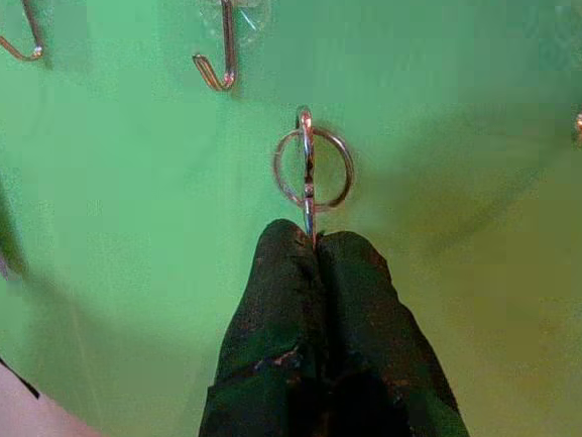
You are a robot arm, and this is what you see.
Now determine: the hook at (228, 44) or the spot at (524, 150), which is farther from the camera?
the hook at (228, 44)

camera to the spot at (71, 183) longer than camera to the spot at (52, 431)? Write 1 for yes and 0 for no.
0

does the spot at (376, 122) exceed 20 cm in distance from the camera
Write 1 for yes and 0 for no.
0

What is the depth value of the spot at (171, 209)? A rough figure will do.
around 15 cm

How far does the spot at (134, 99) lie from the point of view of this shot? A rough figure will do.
around 14 cm

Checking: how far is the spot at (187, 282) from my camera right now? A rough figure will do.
around 17 cm

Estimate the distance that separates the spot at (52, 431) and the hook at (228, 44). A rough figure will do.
around 38 cm

